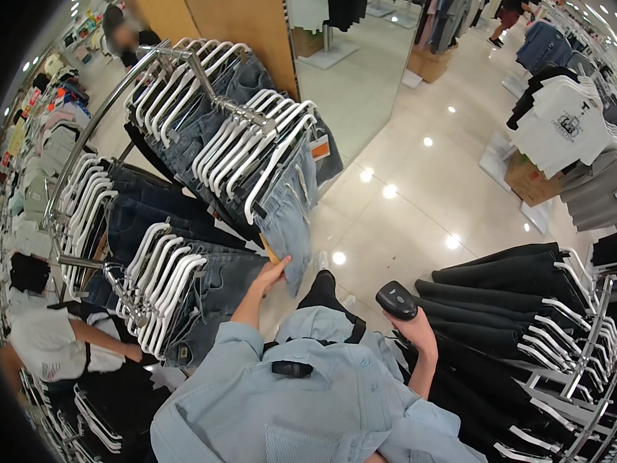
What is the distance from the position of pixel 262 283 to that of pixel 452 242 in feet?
4.537

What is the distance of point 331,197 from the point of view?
5.595 ft

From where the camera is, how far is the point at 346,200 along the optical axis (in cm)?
169.0

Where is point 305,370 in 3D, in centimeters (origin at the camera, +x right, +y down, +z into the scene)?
(-0.9, 19.2, 29.1)

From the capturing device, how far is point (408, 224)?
5.185 ft

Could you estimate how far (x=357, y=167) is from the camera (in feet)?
5.662

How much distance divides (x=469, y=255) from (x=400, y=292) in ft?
4.350

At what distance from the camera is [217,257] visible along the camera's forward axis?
2.110ft

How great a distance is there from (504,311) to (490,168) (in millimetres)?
1659

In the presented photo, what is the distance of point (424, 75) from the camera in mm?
1785

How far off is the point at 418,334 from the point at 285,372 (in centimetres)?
27.3

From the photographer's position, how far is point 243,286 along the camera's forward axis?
0.897m

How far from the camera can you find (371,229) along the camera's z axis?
1694mm

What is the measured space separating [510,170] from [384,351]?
2.095 metres

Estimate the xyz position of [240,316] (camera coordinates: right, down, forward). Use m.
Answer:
(-0.156, 0.188, 0.495)

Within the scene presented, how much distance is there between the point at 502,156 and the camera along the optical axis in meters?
1.558

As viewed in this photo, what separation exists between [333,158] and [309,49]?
1775 millimetres

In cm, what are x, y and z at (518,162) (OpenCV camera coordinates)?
(181.0, -63.3, 141.2)
